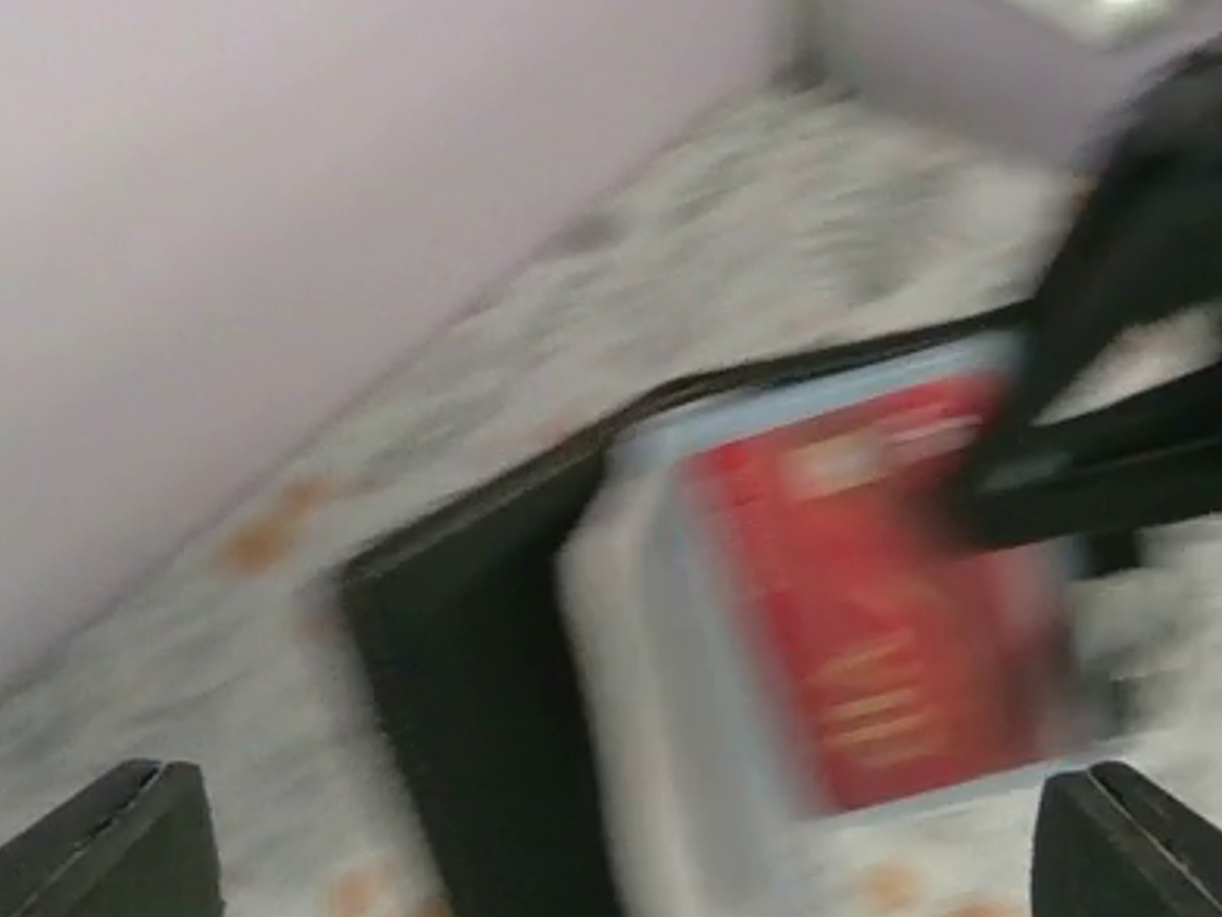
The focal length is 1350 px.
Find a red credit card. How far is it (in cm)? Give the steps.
Location: (905, 640)
Edges: (750, 640), (1040, 555)
Size in the image = √((1040 − 750)² + (640 − 555)²) = 302 px
True size ≈ 5.8 cm
Distance from the camera = focal length × true size ÷ size in the image = 1350 × 5.8 ÷ 302 = 25.9 cm
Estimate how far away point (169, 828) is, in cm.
8.7
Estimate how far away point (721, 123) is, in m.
0.958
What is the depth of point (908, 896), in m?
0.538
